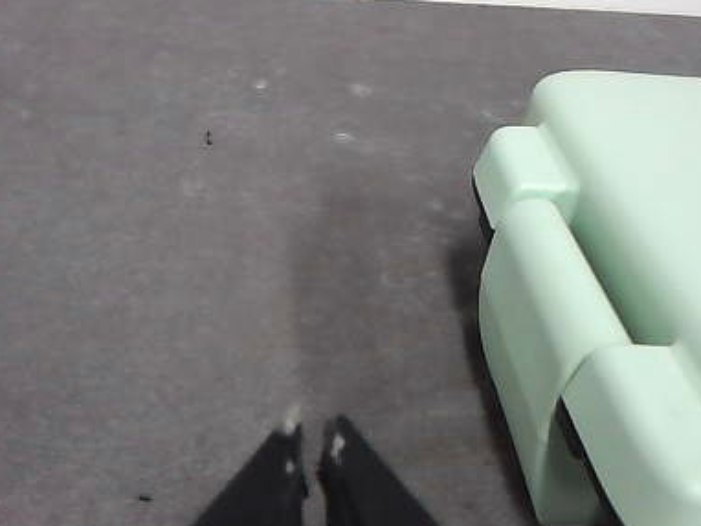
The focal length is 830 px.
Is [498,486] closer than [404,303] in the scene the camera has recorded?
Yes

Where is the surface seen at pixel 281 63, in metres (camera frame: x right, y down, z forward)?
(-0.046, -0.134, 0.553)

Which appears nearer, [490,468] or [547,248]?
[547,248]

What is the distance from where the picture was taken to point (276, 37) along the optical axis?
1.946ft

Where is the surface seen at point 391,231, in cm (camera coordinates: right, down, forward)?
(1.9, -1.5, 39.1)

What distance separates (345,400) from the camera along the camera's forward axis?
297 mm

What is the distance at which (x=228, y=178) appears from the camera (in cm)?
41.6

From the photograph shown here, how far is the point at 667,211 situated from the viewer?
0.821 ft

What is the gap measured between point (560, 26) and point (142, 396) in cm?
51.0

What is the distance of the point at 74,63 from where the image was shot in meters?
0.515

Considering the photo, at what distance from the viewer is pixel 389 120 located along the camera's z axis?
0.494 m

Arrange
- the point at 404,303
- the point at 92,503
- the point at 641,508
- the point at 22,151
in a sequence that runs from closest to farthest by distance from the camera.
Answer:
the point at 641,508 < the point at 92,503 < the point at 404,303 < the point at 22,151

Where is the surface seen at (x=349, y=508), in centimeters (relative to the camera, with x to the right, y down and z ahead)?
(0.0, 2.7, 9.3)

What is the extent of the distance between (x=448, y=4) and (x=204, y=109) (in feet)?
0.989

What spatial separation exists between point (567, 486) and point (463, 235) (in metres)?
0.170

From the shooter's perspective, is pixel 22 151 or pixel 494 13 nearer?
pixel 22 151

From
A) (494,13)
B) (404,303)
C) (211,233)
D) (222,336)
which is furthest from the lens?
(494,13)

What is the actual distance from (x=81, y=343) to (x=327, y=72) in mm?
298

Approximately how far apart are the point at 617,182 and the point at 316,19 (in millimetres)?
415

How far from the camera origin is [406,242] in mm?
385

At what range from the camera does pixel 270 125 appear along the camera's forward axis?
1.545 ft

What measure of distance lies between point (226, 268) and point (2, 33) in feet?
1.000

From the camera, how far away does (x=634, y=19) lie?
0.708 meters
